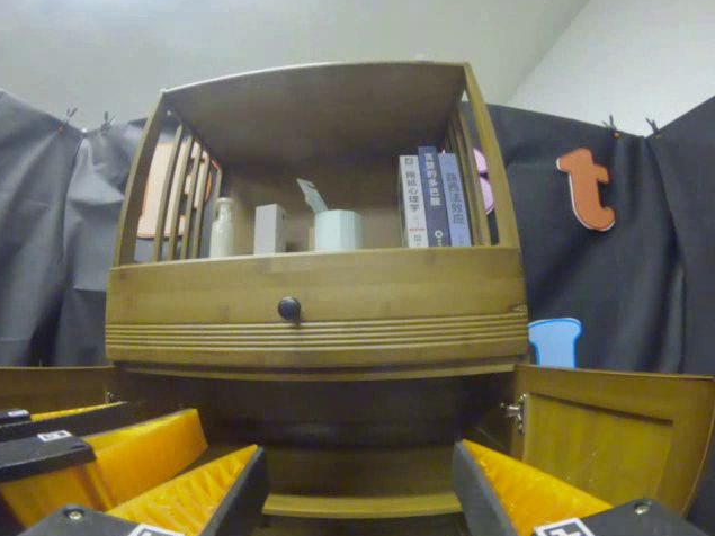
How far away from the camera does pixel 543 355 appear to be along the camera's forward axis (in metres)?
0.69

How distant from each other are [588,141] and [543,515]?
1.20m

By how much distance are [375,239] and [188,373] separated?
48.5 cm

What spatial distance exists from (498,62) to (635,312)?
2.23 m

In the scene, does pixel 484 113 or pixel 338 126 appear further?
pixel 338 126

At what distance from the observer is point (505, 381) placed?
0.39 meters

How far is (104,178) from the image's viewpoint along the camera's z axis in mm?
809

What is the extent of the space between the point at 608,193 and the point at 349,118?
2.414 feet

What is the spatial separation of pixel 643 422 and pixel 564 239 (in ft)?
2.35

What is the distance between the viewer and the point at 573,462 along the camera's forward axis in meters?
0.23

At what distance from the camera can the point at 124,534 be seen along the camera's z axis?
53 mm

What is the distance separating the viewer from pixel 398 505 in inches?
14.13

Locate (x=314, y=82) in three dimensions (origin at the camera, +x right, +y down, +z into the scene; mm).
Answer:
(-77, -388, 587)

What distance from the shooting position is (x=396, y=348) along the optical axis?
34.8cm

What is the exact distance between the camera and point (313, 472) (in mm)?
479

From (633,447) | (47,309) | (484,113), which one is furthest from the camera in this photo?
(47,309)

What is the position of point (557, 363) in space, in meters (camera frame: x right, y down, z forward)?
(0.441, 0.226, 0.684)

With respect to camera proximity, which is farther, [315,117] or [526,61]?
[526,61]

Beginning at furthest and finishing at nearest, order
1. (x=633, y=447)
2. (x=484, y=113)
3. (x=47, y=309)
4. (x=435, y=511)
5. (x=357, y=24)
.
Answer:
(x=357, y=24) > (x=47, y=309) > (x=484, y=113) > (x=435, y=511) > (x=633, y=447)

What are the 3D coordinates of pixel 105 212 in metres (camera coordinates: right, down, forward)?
(-0.644, -0.180, 0.765)

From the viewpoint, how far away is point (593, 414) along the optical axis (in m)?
0.22

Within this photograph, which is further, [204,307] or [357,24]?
[357,24]

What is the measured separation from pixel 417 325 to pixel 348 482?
11.97 inches
